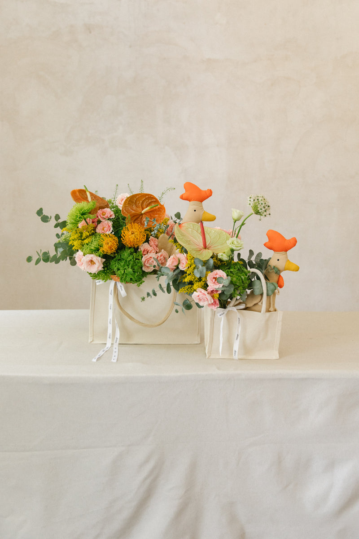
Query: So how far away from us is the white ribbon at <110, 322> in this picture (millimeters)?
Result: 1836 millimeters.
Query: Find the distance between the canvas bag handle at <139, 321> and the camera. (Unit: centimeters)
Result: 184.9 centimeters.
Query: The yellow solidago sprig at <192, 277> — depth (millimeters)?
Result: 1725 millimeters.
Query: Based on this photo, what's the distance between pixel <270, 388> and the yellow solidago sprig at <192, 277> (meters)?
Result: 0.342 meters.
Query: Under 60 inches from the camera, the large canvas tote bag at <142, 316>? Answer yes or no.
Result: No.
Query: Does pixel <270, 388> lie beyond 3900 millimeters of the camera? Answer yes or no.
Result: No.
